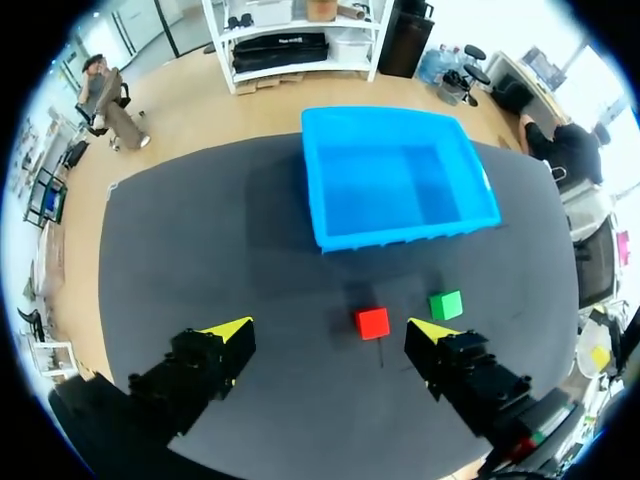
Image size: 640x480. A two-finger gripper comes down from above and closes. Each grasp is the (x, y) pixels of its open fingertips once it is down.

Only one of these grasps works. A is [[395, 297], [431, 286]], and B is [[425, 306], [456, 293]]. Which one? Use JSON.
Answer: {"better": "B", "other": "slips"}

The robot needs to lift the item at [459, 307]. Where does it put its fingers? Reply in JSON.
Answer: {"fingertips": [[430, 287], [454, 318]]}

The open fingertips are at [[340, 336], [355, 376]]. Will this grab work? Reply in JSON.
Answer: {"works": false, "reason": "misses"}

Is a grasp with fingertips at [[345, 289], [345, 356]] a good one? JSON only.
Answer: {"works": false, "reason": "slips"}

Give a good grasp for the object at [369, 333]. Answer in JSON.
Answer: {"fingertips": [[346, 325], [390, 317]]}

